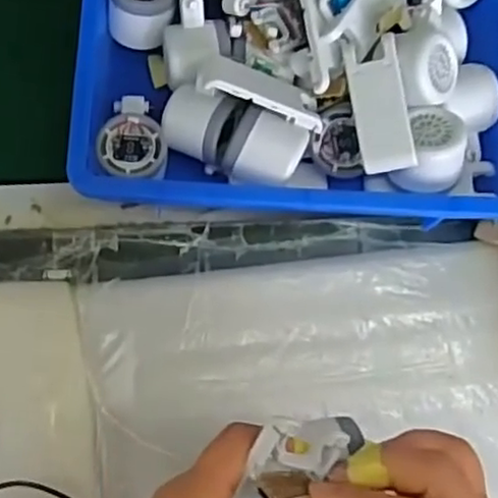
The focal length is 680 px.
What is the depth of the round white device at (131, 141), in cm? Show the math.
Edges: (131, 95), (131, 177)
Real span ≈ 6.9 cm
Span in pixels = 177 - 95 = 82 px
Depth = focal length * real span / span in pixels = 680 * 6.9 / 82 = 57.2 cm
